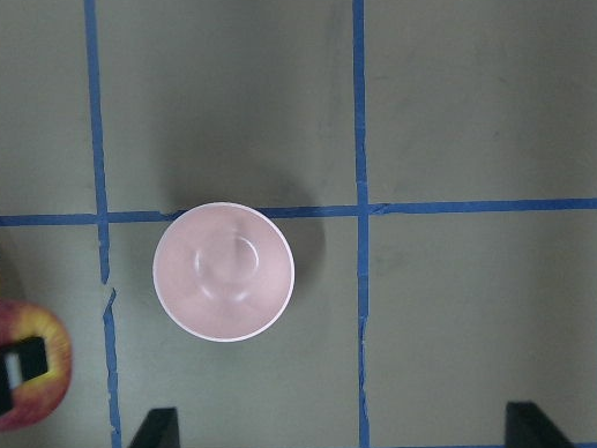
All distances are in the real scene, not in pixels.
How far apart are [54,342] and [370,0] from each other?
14.68 inches

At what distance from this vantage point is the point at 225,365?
0.514 m

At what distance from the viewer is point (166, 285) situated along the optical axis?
1.506 feet

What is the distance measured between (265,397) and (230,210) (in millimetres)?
190

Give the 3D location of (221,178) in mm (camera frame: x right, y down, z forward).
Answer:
(-71, -42, 493)

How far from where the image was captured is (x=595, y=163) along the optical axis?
48.5 centimetres

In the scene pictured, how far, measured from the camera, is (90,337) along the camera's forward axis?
511 mm

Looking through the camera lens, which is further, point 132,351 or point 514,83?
point 132,351

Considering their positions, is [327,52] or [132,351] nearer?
[327,52]

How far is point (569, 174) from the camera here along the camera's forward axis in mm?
486

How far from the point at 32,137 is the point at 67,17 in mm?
112

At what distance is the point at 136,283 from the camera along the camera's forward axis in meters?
0.506

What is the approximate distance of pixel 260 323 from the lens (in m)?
0.463

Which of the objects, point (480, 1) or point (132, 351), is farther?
point (132, 351)

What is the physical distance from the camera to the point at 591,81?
47.7 centimetres

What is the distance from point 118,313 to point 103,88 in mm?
209

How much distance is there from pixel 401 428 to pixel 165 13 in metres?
0.444

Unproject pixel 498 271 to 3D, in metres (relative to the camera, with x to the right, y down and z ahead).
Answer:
(0.185, 0.044, 0.497)

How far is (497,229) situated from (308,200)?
175 millimetres

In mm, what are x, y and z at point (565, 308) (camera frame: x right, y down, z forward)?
(249, 79, 500)

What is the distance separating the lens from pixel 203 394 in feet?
1.695
